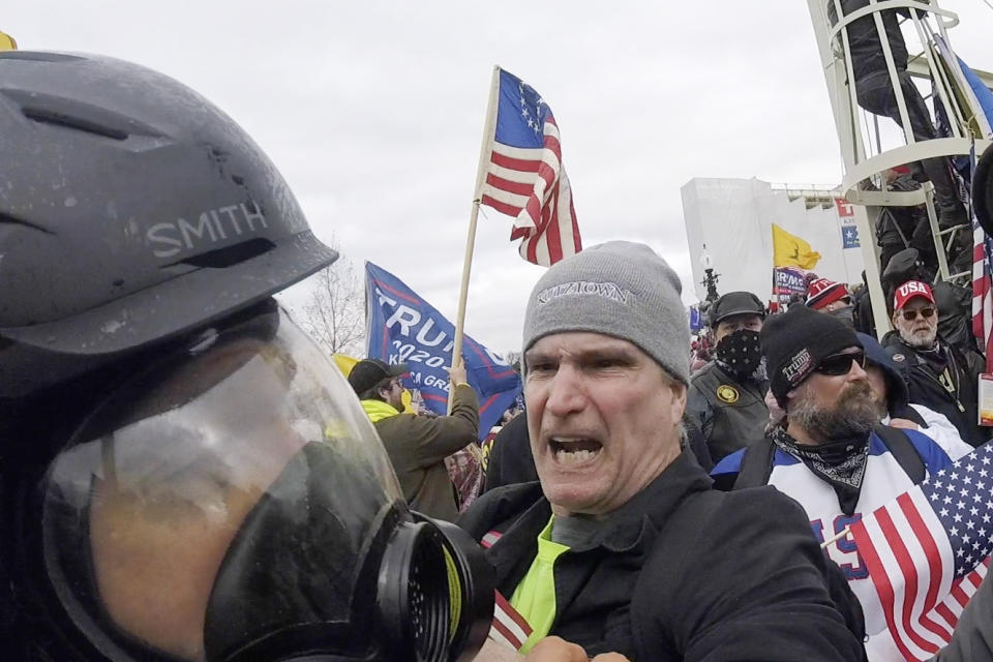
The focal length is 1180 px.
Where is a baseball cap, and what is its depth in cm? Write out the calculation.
Position in the image: (372, 373)
Endpoints: (349, 380), (405, 365)
Apparent size = √((405 - 349)² + (380 - 365)²) = 58 px
Physical size ≈ 24.6 cm
Depth = focal length × physical size / apparent size = 1180 × 24.6 / 58 = 500.5 cm
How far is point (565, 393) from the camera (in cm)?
284.5
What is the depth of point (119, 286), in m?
2.275
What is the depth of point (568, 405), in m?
2.850
